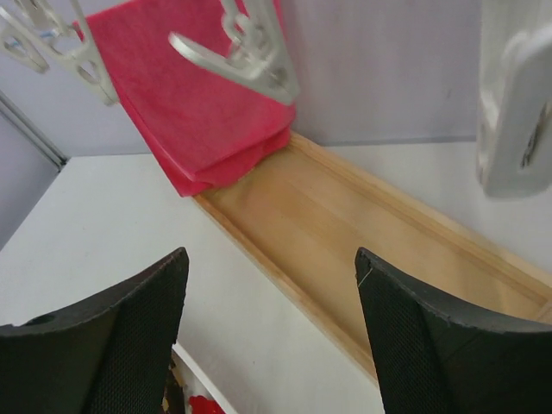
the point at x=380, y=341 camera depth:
11.3cm
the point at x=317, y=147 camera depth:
62.9cm
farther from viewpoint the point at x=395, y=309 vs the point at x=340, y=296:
The point at x=340, y=296
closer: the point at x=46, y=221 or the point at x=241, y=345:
The point at x=241, y=345
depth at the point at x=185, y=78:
48.4cm
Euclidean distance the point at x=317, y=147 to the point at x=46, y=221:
64.1cm
